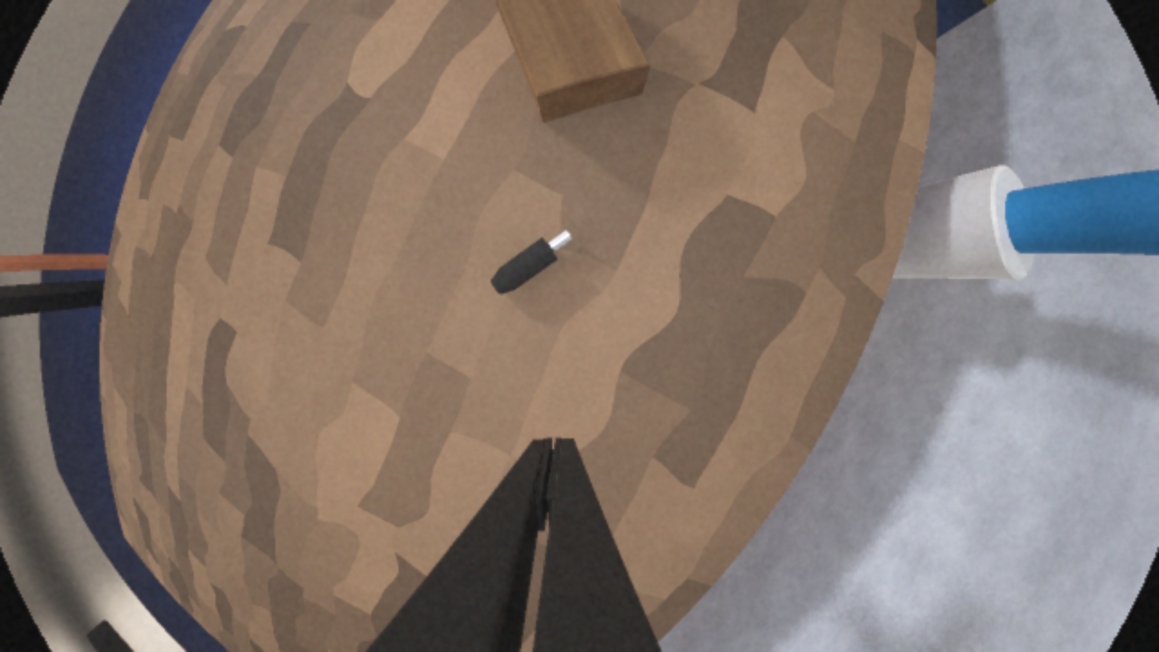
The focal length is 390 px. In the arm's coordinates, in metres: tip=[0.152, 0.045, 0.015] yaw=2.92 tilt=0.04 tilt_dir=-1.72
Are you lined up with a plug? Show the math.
Plug: pixel (527, 263)
Spot straight below the gripper: (564, 395)
Gap right in the picture ≈ -0.013 m
Gap up in the picture ≈ 0.062 m
Picture right, in the arm's axes = (cos(yaw), sin(yaw)) = (cos(2.92), sin(2.92)) = (-0.976, 0.220)
Picture up, in the arm's axes = (-sin(yaw), cos(yaw)) = (-0.220, -0.976)
Move = gap right × picture right + gap up × picture up = -0.013 × (-0.976, 0.220) + 0.062 × (-0.220, -0.976) = (-0.001, -0.063) m
Target = tip + move = (0.152, 0.045) + (-0.001, -0.063) = (0.151, -0.018) m
Length of the move = √((-0.001)² + (-0.063)²) = 0.063 m
Lined up (within 0.02 m)? 0.063 ≥ 0.02, so no
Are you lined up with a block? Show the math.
Block: pixel (574, 53)
Spot straight below the gripper: (564, 395)
Gap right in the picture ≈ 0.009 m
Gap up in the picture ≈ 0.154 m
Picture right, in the arm's axes = (cos(yaw), sin(yaw)) = (cos(2.92), sin(2.92)) = (-0.976, 0.220)
Picture up, in the arm's axes = (-sin(yaw), cos(yaw)) = (-0.220, -0.976)
Move = gap right × picture right + gap up × picture up = 0.009 × (-0.976, 0.220) + 0.154 × (-0.220, -0.976) = (-0.043, -0.148) m
Target = tip + move = (0.152, 0.045) + (-0.043, -0.148) = (0.109, -0.103) m
Length of the move = √((-0.043)² + (-0.148)²) = 0.154 m
Lined up (within 0.02 m)? 0.154 ≥ 0.02, so no
